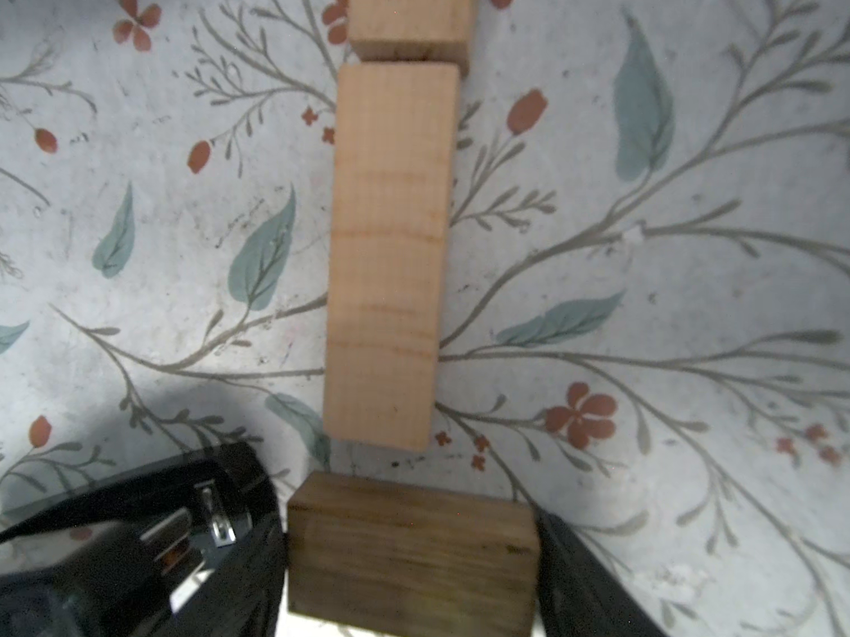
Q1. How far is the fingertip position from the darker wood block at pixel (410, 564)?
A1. Roughly 1.0 centimeters.

